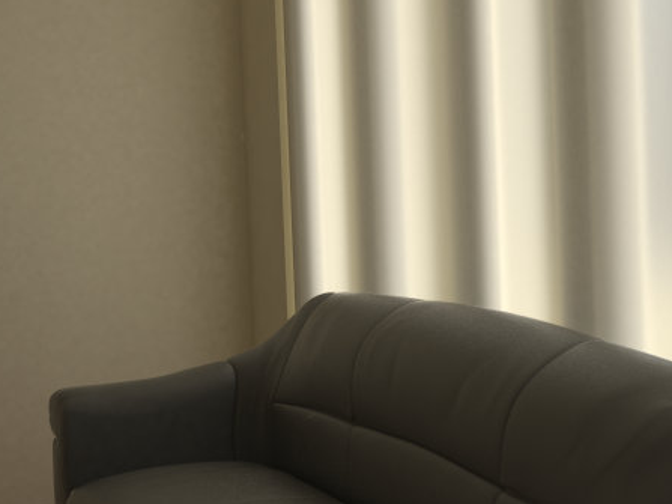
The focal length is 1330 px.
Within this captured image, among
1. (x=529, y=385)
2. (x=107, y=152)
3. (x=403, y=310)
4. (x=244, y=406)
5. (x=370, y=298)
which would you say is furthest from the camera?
(x=107, y=152)

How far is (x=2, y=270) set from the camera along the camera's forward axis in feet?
15.6

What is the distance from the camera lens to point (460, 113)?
3.66 metres

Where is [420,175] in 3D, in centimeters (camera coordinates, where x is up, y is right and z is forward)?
(22, 24, 389)

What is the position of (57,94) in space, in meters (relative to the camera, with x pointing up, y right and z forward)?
(0.58, -1.02, 4.80)

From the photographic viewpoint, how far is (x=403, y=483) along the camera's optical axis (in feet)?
10.4

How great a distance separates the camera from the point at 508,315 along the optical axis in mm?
3156

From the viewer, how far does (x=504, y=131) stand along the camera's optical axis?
11.4ft

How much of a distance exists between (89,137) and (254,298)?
0.90 m

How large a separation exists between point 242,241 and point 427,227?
4.70 ft

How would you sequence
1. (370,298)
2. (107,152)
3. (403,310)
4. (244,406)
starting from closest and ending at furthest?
(403,310), (370,298), (244,406), (107,152)

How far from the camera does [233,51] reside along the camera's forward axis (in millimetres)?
5091

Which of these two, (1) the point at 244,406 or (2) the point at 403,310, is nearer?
(2) the point at 403,310

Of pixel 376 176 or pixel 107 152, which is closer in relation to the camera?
pixel 376 176

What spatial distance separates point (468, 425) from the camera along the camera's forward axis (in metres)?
2.95

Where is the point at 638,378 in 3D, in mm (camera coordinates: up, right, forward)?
(-239, 577, 2630)

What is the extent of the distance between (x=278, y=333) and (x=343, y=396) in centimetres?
62

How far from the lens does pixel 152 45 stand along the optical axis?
16.2 feet

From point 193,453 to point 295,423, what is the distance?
367 millimetres

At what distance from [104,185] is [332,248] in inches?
38.9

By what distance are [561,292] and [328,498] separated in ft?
2.55

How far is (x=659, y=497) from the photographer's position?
2.44 m
